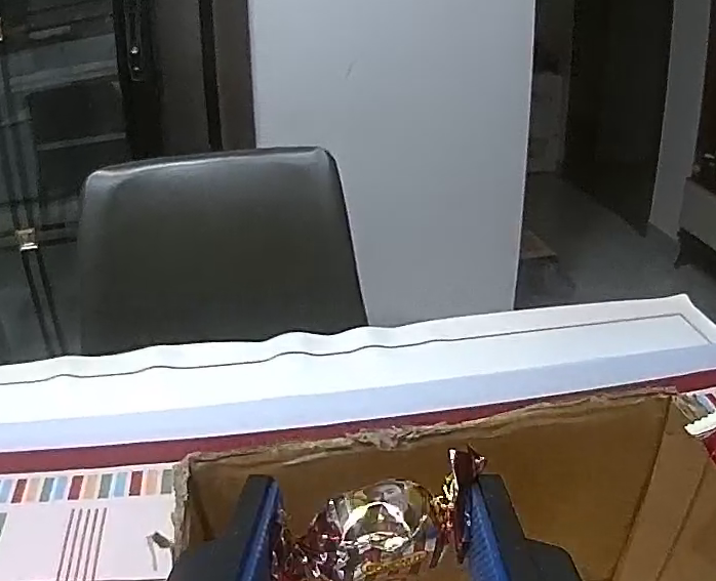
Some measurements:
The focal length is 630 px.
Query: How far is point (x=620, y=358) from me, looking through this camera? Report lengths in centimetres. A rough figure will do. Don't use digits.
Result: Fifty-six centimetres
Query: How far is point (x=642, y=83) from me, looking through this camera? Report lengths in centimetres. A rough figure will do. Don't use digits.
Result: Two hundred sixty centimetres
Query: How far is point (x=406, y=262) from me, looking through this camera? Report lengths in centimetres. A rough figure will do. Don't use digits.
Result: One hundred forty-three centimetres
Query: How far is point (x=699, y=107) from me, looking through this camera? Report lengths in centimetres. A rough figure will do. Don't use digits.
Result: Two hundred eighteen centimetres
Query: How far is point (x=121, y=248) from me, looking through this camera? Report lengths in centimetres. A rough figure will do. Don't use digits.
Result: Eighty-two centimetres
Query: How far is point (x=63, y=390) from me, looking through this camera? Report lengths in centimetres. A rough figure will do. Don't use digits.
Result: Fifty-four centimetres
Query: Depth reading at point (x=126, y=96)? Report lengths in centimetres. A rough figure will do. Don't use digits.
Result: One hundred twenty-six centimetres
